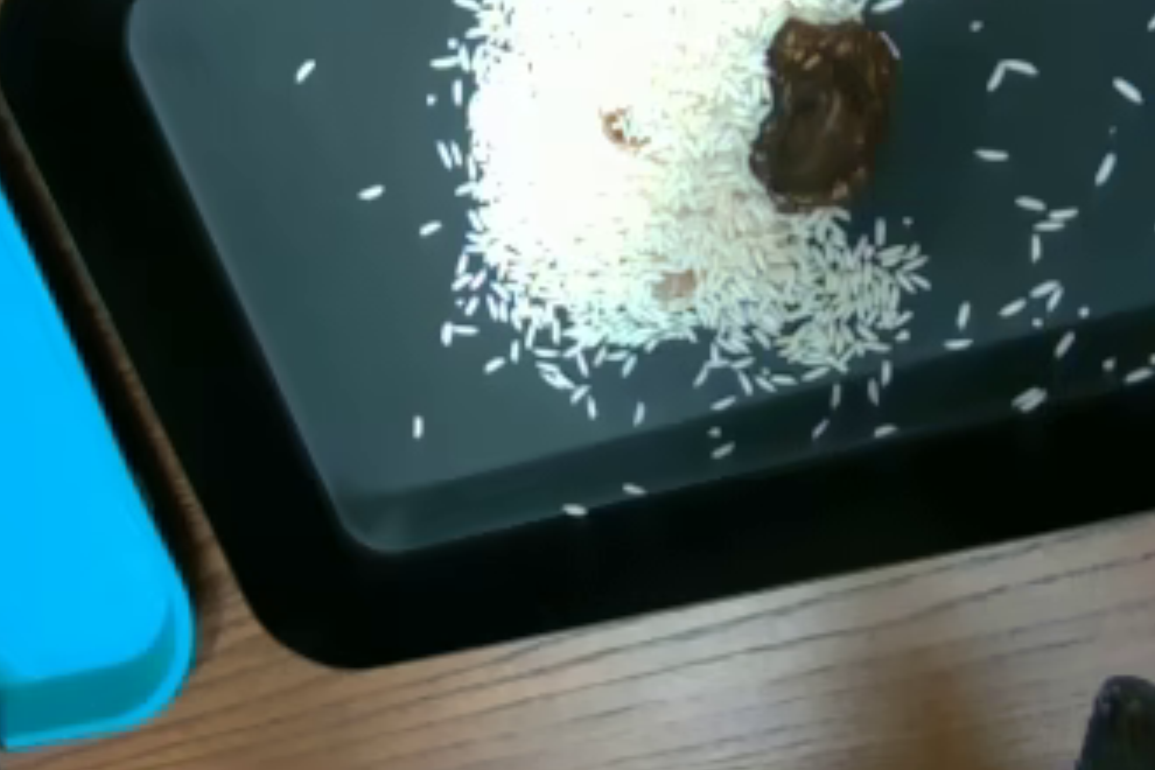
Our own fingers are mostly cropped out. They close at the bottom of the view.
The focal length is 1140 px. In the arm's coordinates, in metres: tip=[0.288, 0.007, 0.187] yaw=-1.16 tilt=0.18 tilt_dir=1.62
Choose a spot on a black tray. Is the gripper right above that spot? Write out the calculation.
Black tray: pixel (404, 565)
Going straight down, the gripper lands at: (669, 188)
Offset right in the image ≈ -0.070 m
Offset up in the image ≈ -0.113 m
Image right, in the arm's axes = (cos(yaw), sin(yaw)) = (cos(-1.16), sin(-1.16)) = (0.399, -0.917)
Image up, in the arm's axes = (-sin(yaw), cos(yaw)) = (0.917, 0.399)
Move = offset right × image right + offset up × image up = -0.070 × (0.399, -0.917) + (-0.113) × (0.917, 0.399) = (-0.132, 0.019) m
New position = tip + move = (0.288, 0.007) + (-0.132, 0.019) = (0.156, 0.026) m
Length of the move = √((-0.132)² + 0.019²) = 0.133 m
Lined up (within 0.02 m)? 0.133 ≥ 0.02, so no
